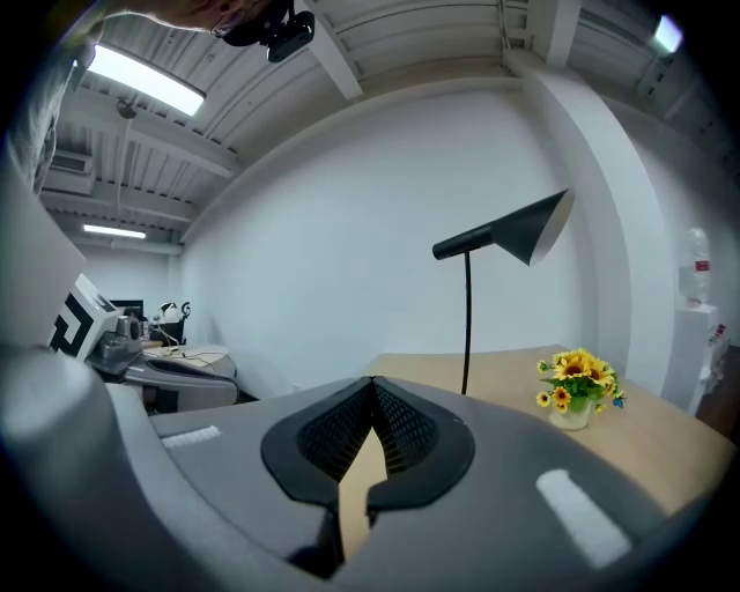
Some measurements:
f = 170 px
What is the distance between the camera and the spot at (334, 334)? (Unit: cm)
Roughly 110.0 cm from the viewpoint.
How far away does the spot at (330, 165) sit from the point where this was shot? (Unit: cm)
Close to 112.2 cm.
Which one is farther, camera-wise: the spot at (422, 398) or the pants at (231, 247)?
The camera can't see the pants from here.
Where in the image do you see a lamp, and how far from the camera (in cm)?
(467, 328), 35.5 cm
